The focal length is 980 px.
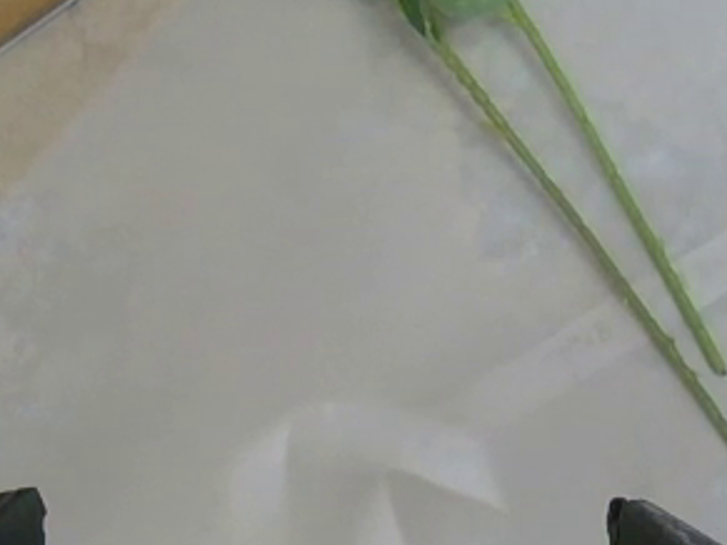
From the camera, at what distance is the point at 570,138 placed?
17.19 inches

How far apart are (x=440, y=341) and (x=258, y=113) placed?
125mm

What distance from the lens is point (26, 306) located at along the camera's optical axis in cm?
40.3

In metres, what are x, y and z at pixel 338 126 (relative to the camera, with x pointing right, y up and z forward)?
(-0.011, 0.062, 0.428)

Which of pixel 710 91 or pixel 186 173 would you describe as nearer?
pixel 186 173

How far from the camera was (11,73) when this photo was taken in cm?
42.0

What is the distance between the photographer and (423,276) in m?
0.42

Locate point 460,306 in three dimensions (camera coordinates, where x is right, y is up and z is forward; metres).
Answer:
(0.042, -0.015, 0.418)

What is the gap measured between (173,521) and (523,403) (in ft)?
0.51

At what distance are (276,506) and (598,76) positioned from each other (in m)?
0.24

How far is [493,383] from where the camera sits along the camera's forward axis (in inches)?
16.27

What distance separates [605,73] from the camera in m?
0.44

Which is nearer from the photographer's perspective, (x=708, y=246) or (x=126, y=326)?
(x=126, y=326)

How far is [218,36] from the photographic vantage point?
0.43 metres

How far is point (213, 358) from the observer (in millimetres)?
405

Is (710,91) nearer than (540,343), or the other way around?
(540,343)

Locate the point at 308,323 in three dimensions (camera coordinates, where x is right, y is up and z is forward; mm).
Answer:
(-23, -22, 411)

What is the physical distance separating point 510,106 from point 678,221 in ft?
0.30

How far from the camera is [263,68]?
1.411ft

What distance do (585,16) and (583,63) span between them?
0.02 meters

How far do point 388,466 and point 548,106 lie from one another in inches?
6.84
